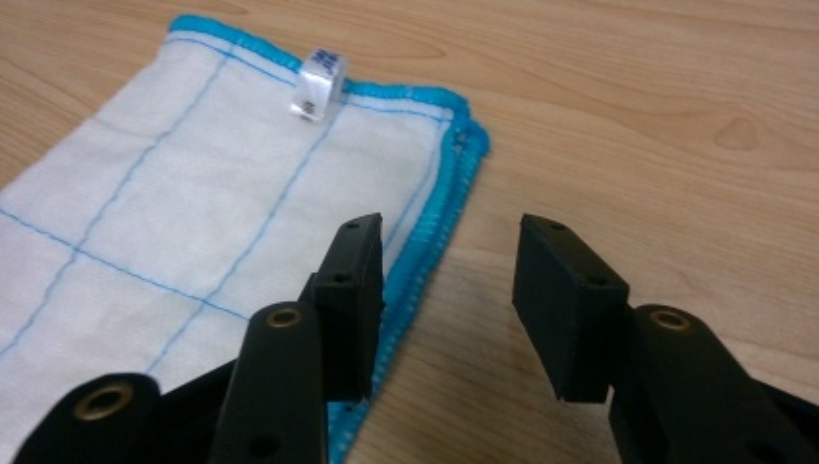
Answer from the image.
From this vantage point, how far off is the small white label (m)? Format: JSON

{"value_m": 0.14}

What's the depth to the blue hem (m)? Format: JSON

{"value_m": 0.13}

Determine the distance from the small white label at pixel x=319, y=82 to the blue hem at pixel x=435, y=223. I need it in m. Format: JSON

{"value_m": 0.06}

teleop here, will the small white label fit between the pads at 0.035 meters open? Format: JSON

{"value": true}

